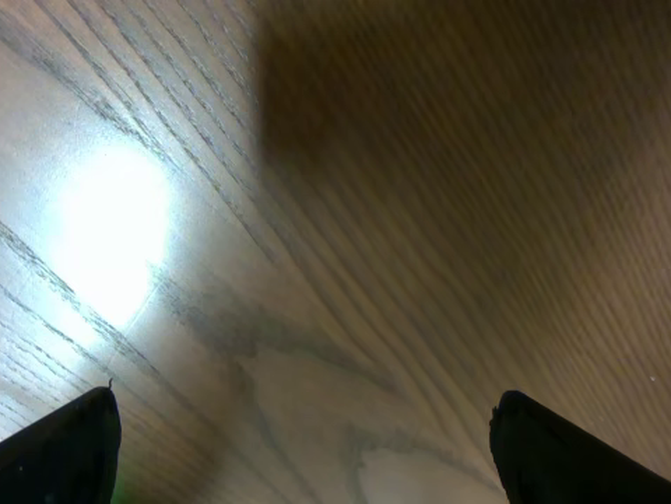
(1) Work out how far the surface at <347, 408> is from the camera's viewpoint. In m, please.
Solution: 0.218
(2) What distance separates the surface at <524, 360> from the camera? In m, please.
Solution: 0.220
(3) What distance is the surface at <71, 55> from the camera at? In m, please.
Solution: 0.138
(4) Of the surface at <140, 153> and the surface at <522, 258>, which has the smaller depth?
Solution: surface at <140, 153>
(5) How far does the camera sit from the surface at <108, 321>? In m, please.
Solution: 0.180
